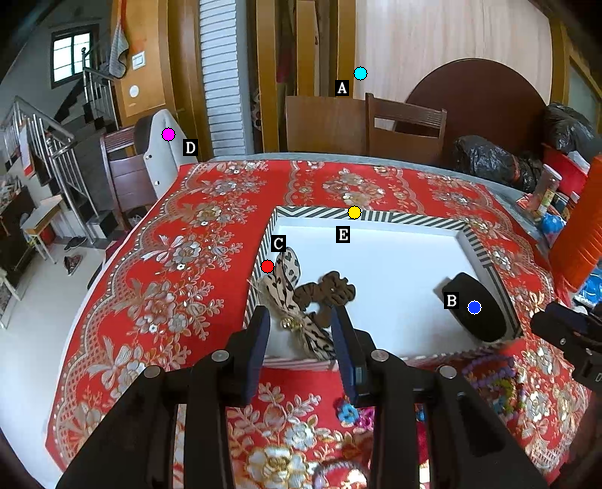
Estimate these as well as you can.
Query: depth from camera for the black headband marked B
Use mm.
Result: 218
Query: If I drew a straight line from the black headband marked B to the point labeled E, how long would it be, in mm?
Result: 219
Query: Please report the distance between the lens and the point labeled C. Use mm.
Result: 289
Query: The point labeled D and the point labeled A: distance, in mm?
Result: 925
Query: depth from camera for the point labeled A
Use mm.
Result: 859
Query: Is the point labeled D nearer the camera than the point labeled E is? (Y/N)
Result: N
